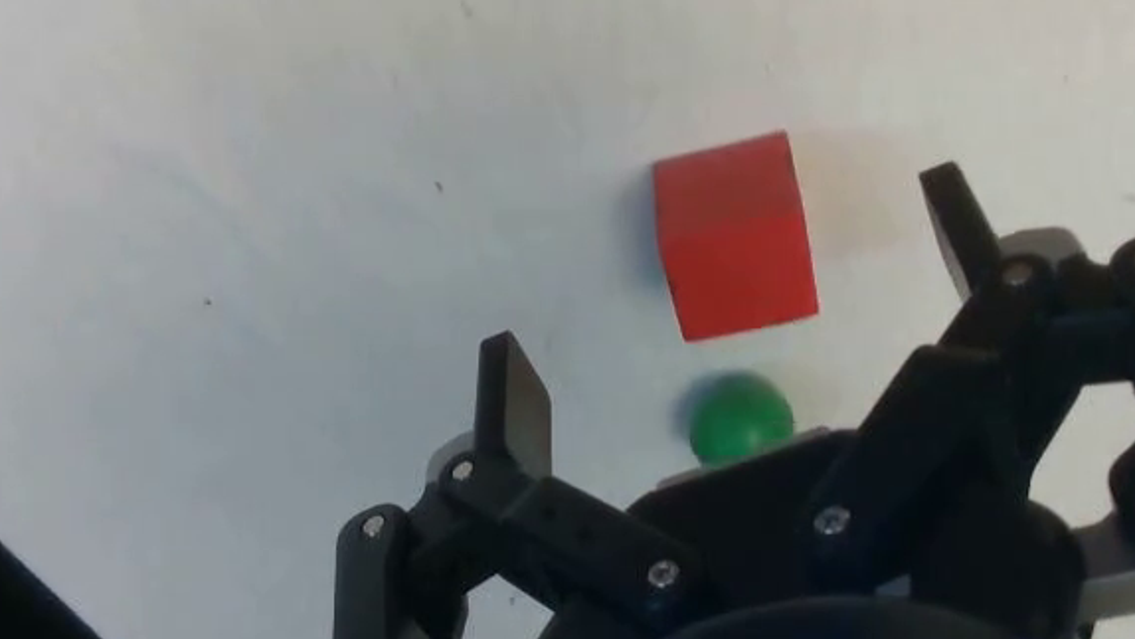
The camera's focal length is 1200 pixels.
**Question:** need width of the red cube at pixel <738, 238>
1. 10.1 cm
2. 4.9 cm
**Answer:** 2

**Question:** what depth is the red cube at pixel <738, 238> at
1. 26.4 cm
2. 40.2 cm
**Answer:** 2

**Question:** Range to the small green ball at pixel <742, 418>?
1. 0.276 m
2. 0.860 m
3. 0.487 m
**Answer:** 3

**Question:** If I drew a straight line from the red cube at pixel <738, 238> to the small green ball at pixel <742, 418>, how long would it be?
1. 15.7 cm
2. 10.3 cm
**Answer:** 2

